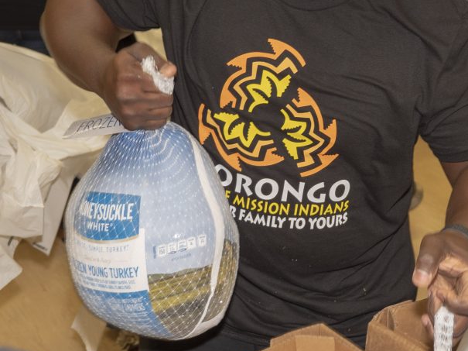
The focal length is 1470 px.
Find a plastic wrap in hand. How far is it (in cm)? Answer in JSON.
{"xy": [153, 235], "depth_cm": 194.7}
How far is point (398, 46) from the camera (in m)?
2.146
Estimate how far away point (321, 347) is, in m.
2.087
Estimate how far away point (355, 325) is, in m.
2.315
